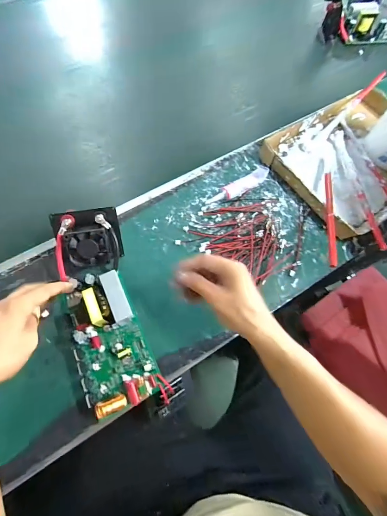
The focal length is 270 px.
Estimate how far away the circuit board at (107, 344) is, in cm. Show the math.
Opposite edges: (85, 273), (139, 402)
Physical size ≈ 19.2 cm
Size in pixels = √((139 - 85)² + (402 - 273)²) = 140 px
Depth = focal length × physical size / size in pixels = 270 × 19.2 / 140 = 37.0 cm
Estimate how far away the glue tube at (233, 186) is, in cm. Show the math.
Opposite edges: (207, 204), (269, 168)
Physical size ≈ 13.2 cm
Size in pixels = √((269 - 207)² + (204 - 168)²) = 72 px
Depth = focal length × physical size / size in pixels = 270 × 13.2 / 72 = 49.5 cm
